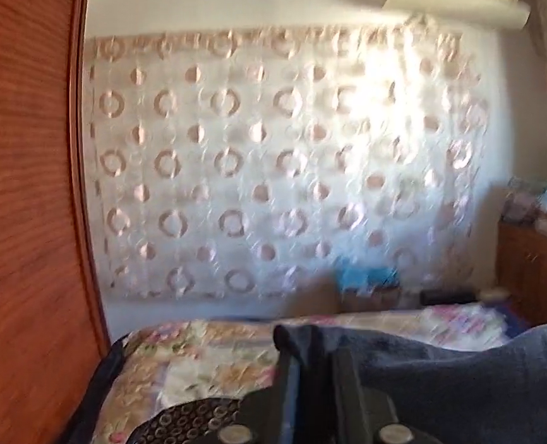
* **pixel (440, 83) z distance from camera:** 6 feet
* **pixel (177, 252) z distance from camera:** 7 feet
* **pixel (136, 88) z distance from camera:** 6 feet
* **pixel (252, 275) z distance from camera:** 7 feet
* **pixel (272, 117) z distance from camera:** 6 feet
* **pixel (330, 94) z distance from camera:** 6 feet
* **viewer distance to pixel (207, 251):** 7 feet
